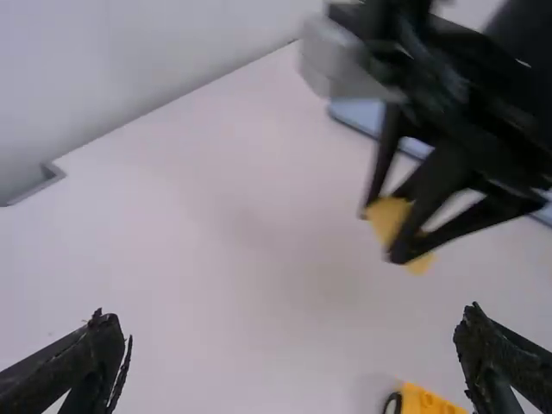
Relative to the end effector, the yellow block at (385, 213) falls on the right.
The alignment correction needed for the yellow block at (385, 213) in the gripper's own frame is 63 millimeters right and 21 millimeters down.
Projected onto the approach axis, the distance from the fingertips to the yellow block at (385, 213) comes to 116 millimeters.
